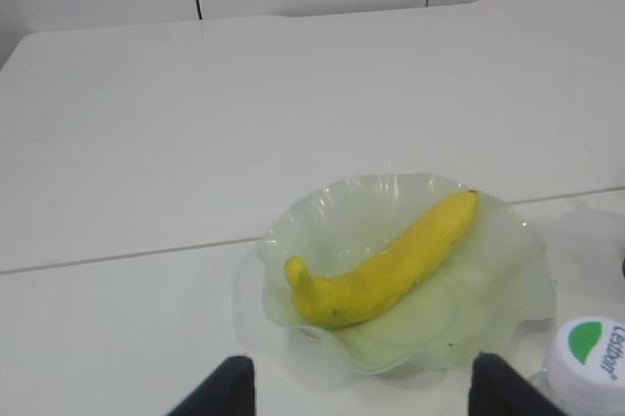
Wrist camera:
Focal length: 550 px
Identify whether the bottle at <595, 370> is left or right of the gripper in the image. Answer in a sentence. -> The bottle at <595, 370> is positioned to the gripper's right.
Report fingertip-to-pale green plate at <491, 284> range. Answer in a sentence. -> The distance from the fingertips to the pale green plate at <491, 284> is 34 centimetres.
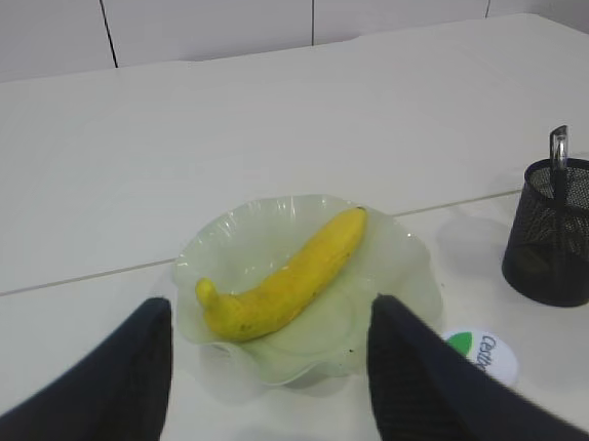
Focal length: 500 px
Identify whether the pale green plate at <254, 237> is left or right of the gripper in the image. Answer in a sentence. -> The pale green plate at <254, 237> is positioned to the gripper's left.
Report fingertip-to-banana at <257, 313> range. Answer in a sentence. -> The distance from the fingertips to the banana at <257, 313> is 29 centimetres.
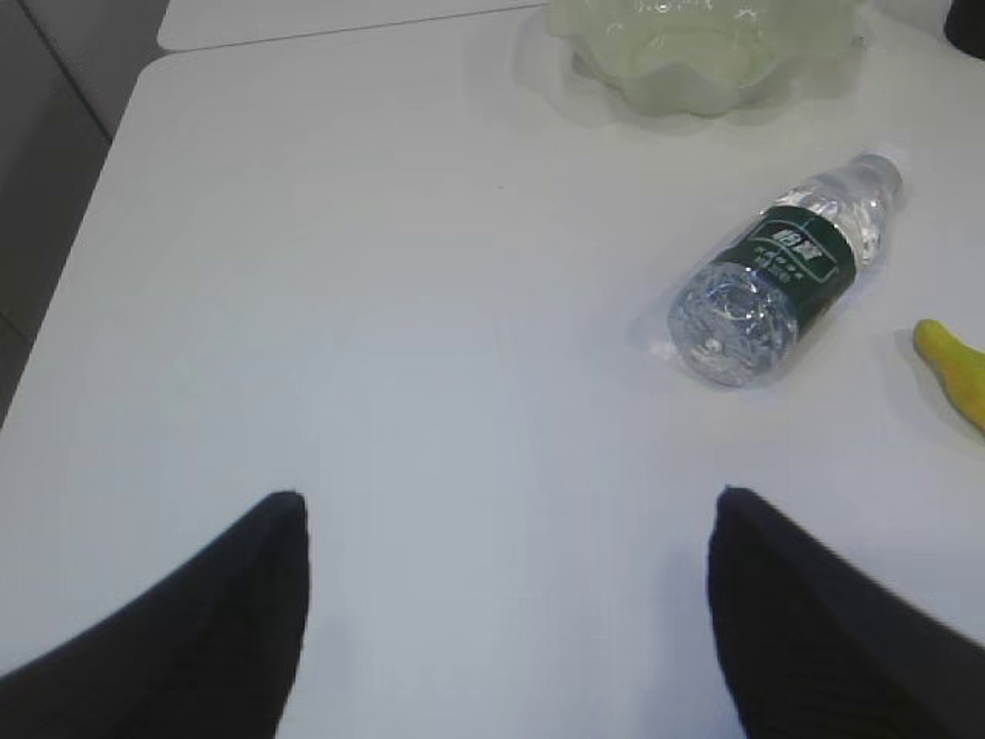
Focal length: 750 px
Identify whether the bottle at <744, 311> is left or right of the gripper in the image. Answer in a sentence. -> The bottle at <744, 311> is positioned to the gripper's right.
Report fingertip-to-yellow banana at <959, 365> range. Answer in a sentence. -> The distance from the fingertips to the yellow banana at <959, 365> is 34 centimetres.
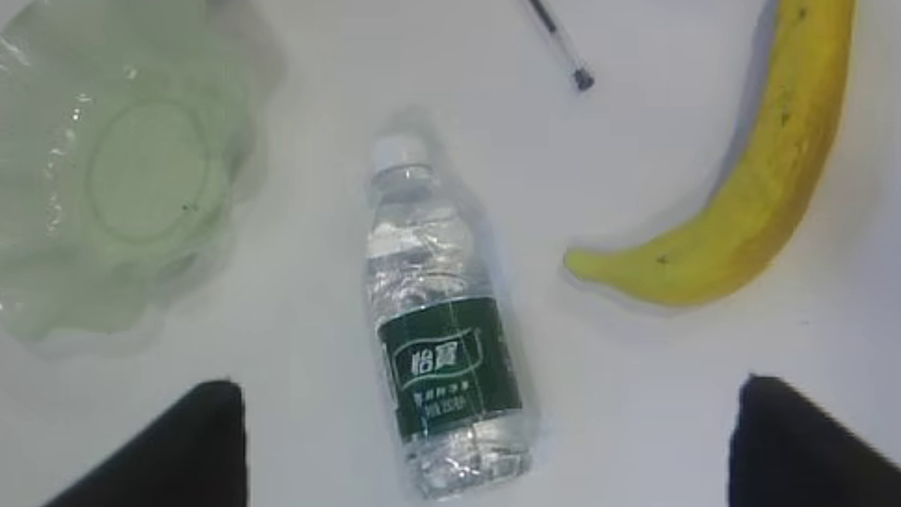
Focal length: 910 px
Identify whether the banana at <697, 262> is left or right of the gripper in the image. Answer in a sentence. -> The banana at <697, 262> is positioned to the gripper's right.
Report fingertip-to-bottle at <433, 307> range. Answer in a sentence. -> The distance from the fingertips to the bottle at <433, 307> is 31 centimetres.
